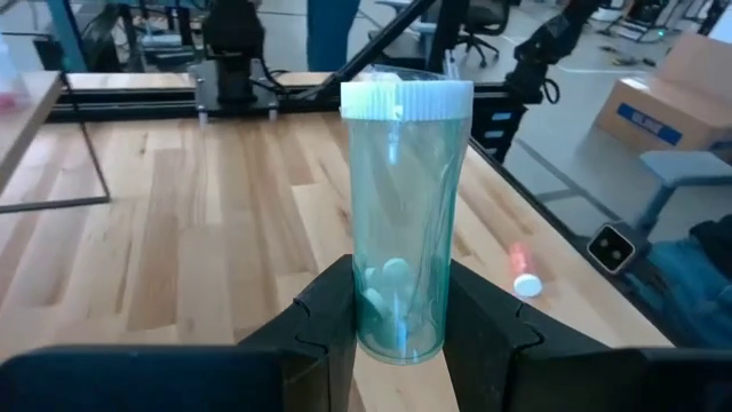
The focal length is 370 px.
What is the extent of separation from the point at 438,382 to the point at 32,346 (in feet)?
1.065

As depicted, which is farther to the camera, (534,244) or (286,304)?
(534,244)

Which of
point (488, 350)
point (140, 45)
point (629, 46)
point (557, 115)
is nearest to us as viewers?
point (488, 350)

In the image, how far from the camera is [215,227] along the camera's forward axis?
0.413 meters

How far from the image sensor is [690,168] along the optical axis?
0.828m

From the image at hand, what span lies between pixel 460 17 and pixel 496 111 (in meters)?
0.229

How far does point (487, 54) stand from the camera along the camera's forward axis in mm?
3868

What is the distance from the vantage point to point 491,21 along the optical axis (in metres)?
3.669

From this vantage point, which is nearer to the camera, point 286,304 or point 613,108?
point 286,304

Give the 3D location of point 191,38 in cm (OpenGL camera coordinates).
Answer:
(-122.9, 118.7, -255.6)

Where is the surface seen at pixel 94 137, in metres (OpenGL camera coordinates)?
(-0.385, 0.100, -0.516)

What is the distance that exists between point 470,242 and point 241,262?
0.263m

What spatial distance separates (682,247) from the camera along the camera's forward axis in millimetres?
714

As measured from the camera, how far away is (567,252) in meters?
0.457

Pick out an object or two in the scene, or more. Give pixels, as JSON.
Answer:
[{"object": "clear green medicine bottle", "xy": [400, 230]}]

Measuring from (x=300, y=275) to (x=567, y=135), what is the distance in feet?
10.277

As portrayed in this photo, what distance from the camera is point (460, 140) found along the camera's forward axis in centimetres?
8.0

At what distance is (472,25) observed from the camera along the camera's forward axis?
3.649m
